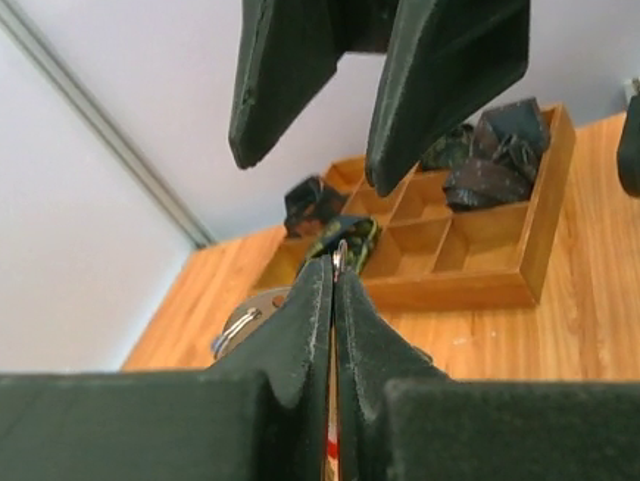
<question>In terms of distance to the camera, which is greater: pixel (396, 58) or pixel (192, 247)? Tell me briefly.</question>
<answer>pixel (192, 247)</answer>
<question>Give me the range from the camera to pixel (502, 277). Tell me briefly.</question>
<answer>It's about 497 millimetres away.</answer>
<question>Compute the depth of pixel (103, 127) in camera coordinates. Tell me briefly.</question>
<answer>928 millimetres.</answer>
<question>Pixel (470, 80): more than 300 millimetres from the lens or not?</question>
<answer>no</answer>
